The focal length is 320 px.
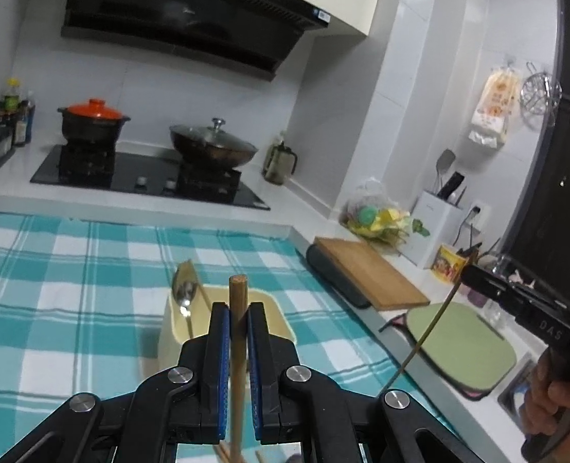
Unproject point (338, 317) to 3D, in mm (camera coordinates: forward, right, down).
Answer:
(722, 130, 199)

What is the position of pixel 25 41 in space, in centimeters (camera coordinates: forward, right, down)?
(72.6, -93.4, -73.2)

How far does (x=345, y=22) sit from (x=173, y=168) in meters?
0.851

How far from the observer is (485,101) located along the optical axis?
0.912 metres

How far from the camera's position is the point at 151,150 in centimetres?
119.1

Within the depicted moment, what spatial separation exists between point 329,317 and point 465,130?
902 millimetres

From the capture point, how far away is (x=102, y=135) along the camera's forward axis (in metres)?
0.813

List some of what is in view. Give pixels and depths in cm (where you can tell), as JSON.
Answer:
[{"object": "cream utensil holder", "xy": [279, 325], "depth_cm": 43.6}, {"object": "metal spoon", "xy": [186, 295], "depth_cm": 40.8}, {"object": "wooden chopstick", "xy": [236, 431]}]

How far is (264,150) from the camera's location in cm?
146.9

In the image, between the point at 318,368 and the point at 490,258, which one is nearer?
the point at 318,368

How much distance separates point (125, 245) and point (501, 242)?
115.6 cm

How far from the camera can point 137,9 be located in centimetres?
79.2

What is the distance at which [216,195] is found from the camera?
99.5 centimetres

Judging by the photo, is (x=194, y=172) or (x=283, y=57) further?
(x=283, y=57)

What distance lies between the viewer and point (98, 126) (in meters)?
0.782

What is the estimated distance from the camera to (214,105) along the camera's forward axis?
1.253 m

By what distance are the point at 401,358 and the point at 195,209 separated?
0.645 meters

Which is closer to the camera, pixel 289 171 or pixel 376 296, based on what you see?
pixel 376 296
